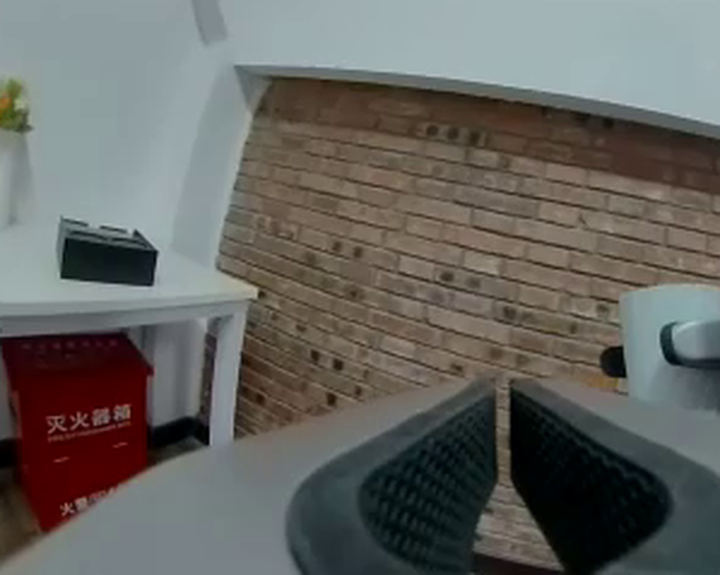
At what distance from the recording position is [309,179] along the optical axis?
1.191 metres

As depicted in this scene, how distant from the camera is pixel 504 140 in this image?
0.875 metres

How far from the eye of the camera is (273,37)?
108.3cm

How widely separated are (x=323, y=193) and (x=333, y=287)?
11.52 inches

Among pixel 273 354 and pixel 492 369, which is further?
pixel 273 354

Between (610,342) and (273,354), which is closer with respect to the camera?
(610,342)

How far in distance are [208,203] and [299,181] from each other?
35.4cm

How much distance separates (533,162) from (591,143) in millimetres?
169

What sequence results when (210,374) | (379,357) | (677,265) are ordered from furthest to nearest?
1. (210,374)
2. (379,357)
3. (677,265)

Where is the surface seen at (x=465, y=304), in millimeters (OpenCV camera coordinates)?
(277, 51, 961)

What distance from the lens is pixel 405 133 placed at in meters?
1.018

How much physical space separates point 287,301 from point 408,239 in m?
0.461

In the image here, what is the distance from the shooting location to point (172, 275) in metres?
0.981

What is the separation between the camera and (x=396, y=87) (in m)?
1.029

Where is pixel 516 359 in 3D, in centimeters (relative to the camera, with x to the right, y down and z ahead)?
(39.5, 20.4, 90.5)

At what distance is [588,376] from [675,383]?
0.767 meters

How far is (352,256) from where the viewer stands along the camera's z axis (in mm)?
1122

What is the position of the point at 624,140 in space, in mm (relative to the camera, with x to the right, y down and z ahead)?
(665, -372, 710)

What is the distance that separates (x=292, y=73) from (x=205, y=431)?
134.1cm

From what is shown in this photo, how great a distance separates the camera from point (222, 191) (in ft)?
4.393

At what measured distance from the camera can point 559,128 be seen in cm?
79.5

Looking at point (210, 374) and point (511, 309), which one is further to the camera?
point (210, 374)

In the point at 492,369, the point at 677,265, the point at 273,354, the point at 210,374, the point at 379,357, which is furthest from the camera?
the point at 210,374
